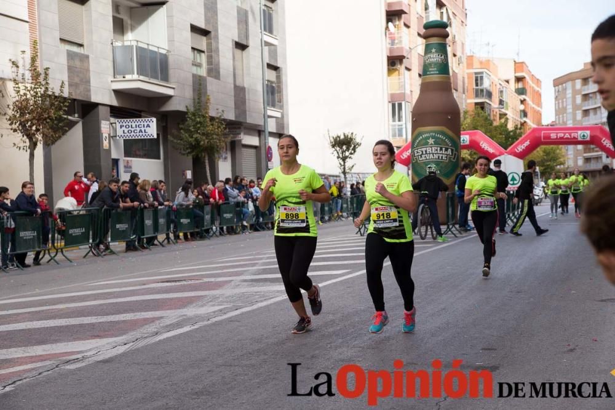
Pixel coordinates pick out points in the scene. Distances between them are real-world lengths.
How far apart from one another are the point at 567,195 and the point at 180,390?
30.5 meters

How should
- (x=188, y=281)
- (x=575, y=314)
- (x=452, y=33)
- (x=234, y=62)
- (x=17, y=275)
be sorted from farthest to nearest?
(x=452, y=33) > (x=234, y=62) > (x=17, y=275) > (x=188, y=281) > (x=575, y=314)

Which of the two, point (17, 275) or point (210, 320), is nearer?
point (210, 320)

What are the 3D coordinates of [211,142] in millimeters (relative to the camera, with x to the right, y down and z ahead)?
(-3749, -2444, 31625)

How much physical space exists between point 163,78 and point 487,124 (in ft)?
154

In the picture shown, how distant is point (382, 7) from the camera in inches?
2306

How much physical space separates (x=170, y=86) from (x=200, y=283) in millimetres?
20328

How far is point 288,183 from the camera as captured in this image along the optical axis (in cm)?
757

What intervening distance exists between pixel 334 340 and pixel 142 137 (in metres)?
21.1

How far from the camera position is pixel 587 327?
24.4ft

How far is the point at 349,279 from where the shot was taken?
11.8 m

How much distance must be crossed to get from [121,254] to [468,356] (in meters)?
14.2

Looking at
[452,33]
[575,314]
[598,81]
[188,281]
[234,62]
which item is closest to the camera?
[598,81]

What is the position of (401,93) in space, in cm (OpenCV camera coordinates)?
(691, -821, 5984)

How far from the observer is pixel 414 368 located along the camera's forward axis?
5855 millimetres

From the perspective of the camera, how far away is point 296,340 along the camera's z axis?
7.09 metres

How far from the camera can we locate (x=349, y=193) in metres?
48.4

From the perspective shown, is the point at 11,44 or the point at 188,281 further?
the point at 11,44

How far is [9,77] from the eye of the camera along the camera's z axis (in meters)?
22.8

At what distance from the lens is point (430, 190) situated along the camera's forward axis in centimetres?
2005

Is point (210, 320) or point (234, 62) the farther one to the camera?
point (234, 62)

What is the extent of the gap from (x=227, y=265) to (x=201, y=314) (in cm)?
588

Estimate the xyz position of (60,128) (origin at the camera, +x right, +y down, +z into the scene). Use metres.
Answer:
(-7.59, -2.35, 24.97)
